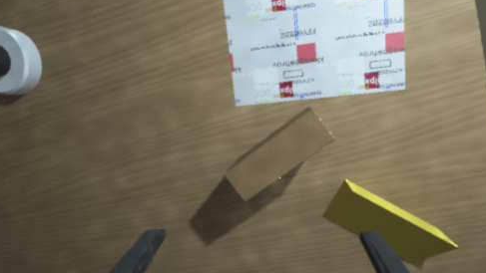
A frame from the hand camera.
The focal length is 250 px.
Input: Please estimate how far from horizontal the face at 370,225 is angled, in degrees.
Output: 37 deg
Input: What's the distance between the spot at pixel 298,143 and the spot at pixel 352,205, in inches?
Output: 4.6in
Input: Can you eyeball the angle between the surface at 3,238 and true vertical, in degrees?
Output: 90 deg
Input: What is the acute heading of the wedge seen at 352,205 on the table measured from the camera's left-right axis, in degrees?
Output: 27 deg
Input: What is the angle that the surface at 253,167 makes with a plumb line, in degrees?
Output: 90 deg
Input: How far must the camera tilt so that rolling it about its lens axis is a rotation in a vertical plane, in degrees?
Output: 75 deg
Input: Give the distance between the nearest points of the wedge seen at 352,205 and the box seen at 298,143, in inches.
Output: 2.7in
